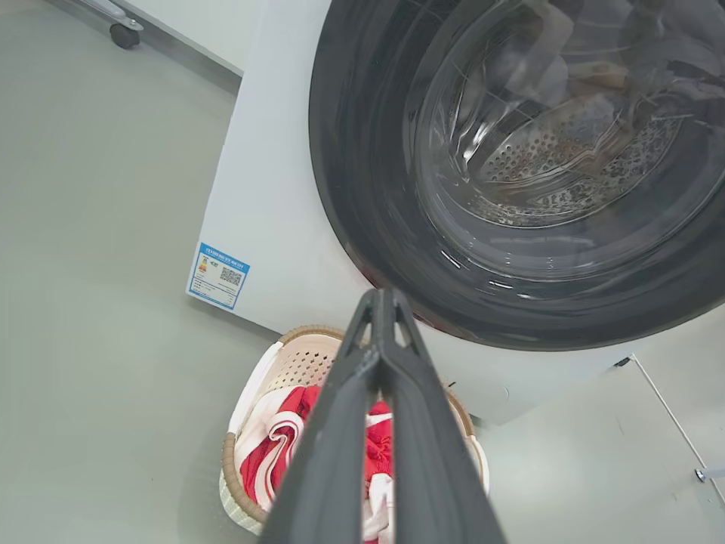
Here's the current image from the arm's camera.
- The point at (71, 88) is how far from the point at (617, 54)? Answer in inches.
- 37 inches.
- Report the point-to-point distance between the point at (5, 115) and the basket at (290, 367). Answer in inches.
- 26 inches.
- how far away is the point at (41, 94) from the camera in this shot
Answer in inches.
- 28 inches.
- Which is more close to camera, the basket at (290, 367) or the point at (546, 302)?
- The point at (546, 302).
